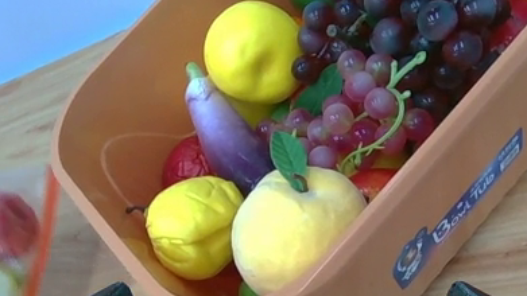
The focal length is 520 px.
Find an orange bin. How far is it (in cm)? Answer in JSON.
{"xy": [124, 119], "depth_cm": 41.9}
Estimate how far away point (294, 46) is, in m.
0.371
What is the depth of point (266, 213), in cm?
26.8
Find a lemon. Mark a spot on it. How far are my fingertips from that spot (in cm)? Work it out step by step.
Where the fingertips would meet: pixel (289, 292), depth ≈ 14.9 cm
Lemon: pixel (250, 45), depth ≈ 35.8 cm
Forward = object depth - fingertip depth = 35.8 - 14.9 = 20.9 cm
Right of the fingertips ≈ -2.9 cm
Down from the fingertips ≈ -14.1 cm
Straight-line distance = √(forward² + right² + down²) = √(20.9² + (-2.9)² + (-14.1)²) = 25.4 cm
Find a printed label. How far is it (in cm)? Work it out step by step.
Pixel: (414, 256)
Edges: (395, 279), (522, 129)
Span in pixels = √((522 - 395)² + (279 - 129)²) = 197 px
Actual span ≈ 12.0 cm
Depth = focal length × actual span / span in pixels = 520 × 12.0 / 197 = 31.7 cm
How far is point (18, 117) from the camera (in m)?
0.747
